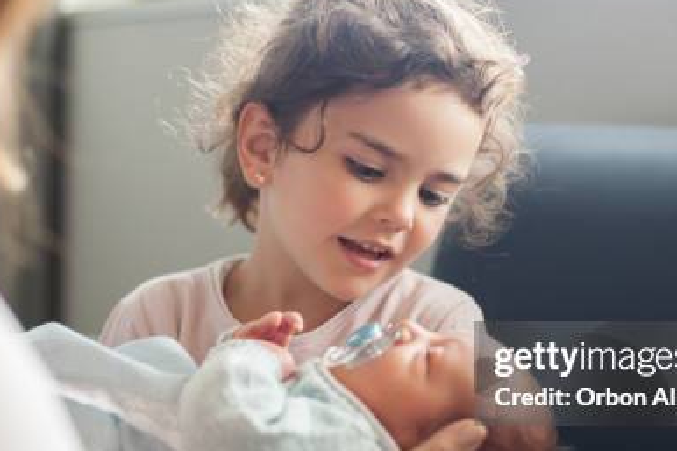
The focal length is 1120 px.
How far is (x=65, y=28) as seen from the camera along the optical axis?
3.72 ft

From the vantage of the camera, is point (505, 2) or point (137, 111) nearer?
point (505, 2)

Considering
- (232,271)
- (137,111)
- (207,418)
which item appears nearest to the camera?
(207,418)

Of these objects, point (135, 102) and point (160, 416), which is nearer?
point (160, 416)

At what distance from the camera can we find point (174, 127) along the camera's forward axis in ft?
3.16

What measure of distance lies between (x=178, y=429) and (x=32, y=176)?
46 centimetres

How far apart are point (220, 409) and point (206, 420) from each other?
0.01 m

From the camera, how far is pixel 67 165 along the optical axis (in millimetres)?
1094

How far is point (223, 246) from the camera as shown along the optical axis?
0.88 metres

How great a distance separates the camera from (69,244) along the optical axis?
106 centimetres

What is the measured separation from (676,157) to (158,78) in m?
0.46

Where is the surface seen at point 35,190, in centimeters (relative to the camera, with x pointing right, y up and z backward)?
(-29, 3, -109)

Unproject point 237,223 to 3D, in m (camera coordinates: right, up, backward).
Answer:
(-0.08, 0.00, -0.87)

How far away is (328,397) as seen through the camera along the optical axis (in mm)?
715

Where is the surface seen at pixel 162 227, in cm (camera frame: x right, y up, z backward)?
(-15, 0, -98)

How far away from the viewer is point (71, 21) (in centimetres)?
113

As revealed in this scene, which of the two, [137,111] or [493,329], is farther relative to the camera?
[137,111]

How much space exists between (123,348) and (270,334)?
0.11 metres

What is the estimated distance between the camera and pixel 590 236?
0.79 m

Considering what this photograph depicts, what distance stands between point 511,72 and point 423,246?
0.15 m

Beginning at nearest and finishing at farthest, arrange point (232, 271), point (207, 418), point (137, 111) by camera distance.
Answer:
point (207, 418)
point (232, 271)
point (137, 111)

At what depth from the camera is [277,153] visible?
81 cm

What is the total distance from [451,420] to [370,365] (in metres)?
0.06
